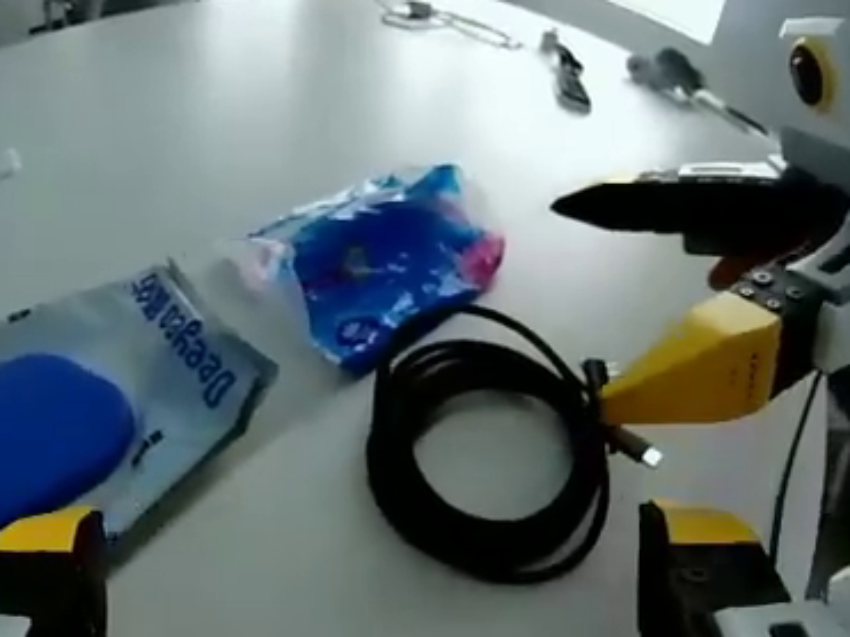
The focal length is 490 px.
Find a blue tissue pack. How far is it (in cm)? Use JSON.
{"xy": [379, 260], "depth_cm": 25.2}
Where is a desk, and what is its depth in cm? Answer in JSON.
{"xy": [81, 88], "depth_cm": 44.6}
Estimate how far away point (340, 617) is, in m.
0.138
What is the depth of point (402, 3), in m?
0.995
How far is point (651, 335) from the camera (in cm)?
25.4
